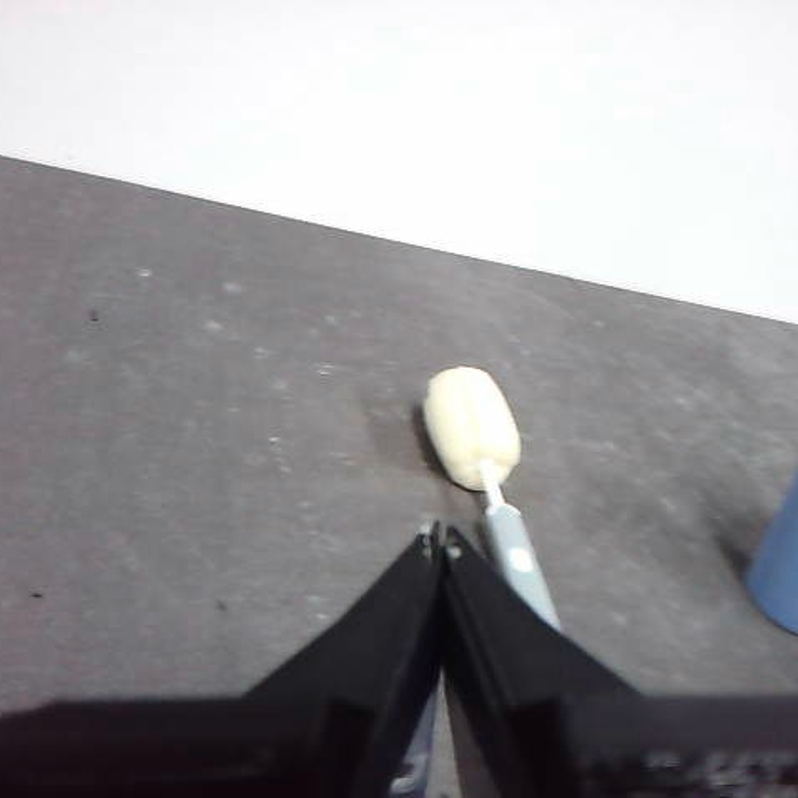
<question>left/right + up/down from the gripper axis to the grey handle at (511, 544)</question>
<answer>You'd move 38 millimetres to the right and 140 millimetres down.</answer>
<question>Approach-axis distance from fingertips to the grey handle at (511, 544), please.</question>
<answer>I'd say 234 millimetres.</answer>
